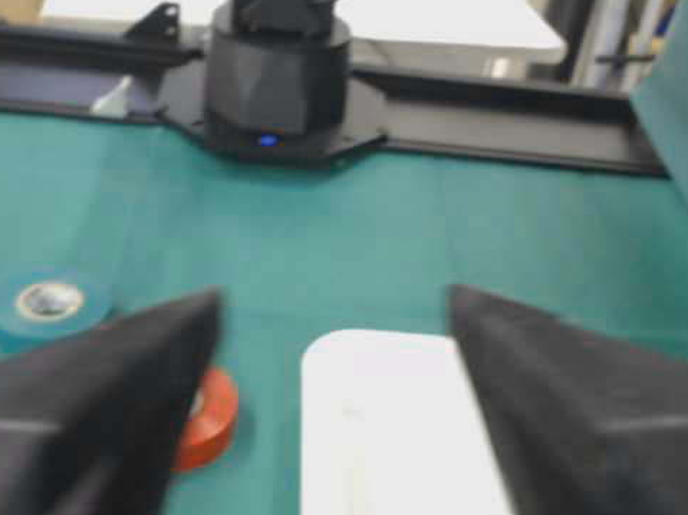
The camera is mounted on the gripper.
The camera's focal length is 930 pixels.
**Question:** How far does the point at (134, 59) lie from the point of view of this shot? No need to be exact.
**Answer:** approximately 0.96 meters

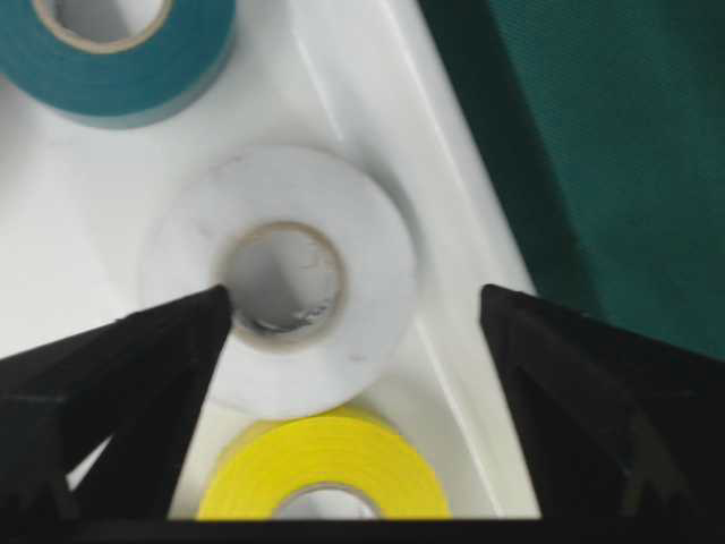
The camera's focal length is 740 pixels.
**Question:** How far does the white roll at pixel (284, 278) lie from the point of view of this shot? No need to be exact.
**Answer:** approximately 0.21 meters

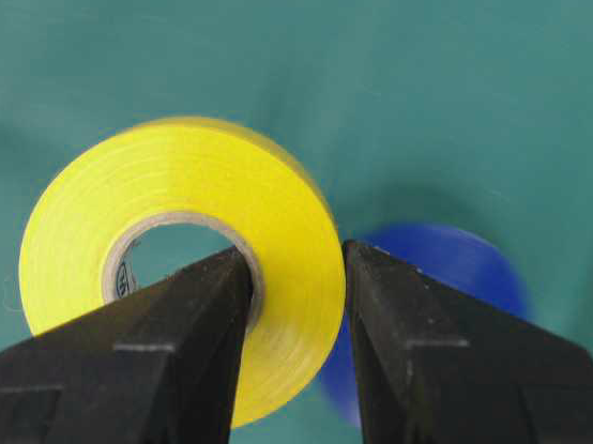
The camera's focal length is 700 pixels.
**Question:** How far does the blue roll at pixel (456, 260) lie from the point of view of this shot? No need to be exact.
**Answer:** approximately 0.23 meters

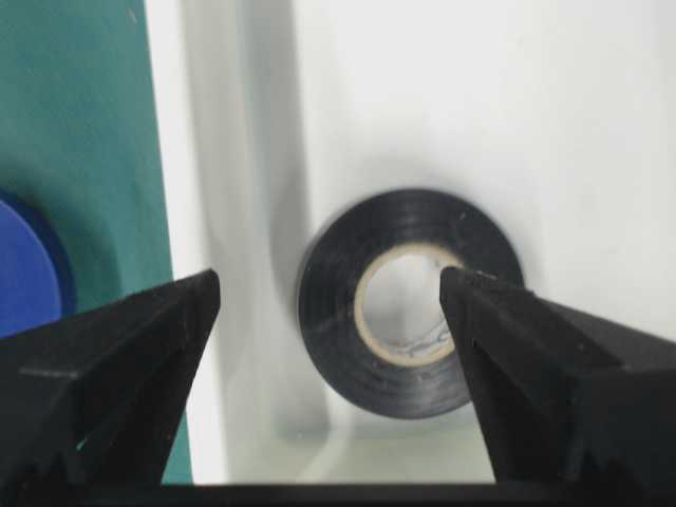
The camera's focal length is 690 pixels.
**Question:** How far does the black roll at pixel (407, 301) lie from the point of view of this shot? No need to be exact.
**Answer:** approximately 0.23 meters

